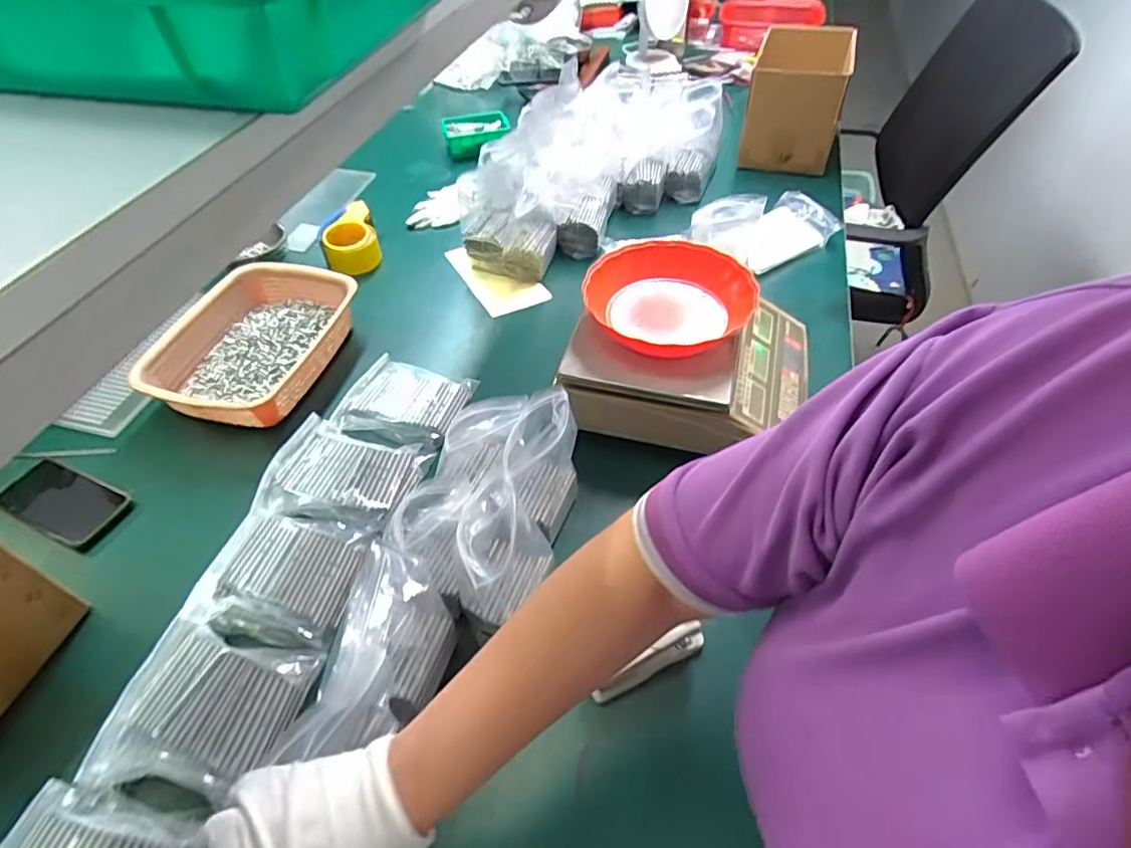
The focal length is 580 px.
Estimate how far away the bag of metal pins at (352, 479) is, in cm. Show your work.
Edges: (271, 460), (402, 498)
Real span: about 16.5 cm
Span in pixels = sqrt((402 - 271)^2 + (498 - 460)^2) = 136 px
Distance from the camera = focal length * real span / span in pixels = 580 * 16.5 / 136 = 70.4 cm
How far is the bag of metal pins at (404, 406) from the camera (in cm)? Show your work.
Edges: (329, 422), (478, 382)
Real span: about 21.2 cm
Span in pixels = sqrt((478 - 329)^2 + (422 - 382)^2) = 154 px
Distance from the camera = focal length * real span / span in pixels = 580 * 21.2 / 154 = 79.8 cm
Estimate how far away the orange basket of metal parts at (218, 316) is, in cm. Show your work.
Edges: (186, 415), (331, 270)
Real span: about 29.8 cm
Span in pixels = sqrt((331 - 186)^2 + (415 - 270)^2) = 205 px
Distance from the camera = focal length * real span / span in pixels = 580 * 29.8 / 205 = 84.3 cm
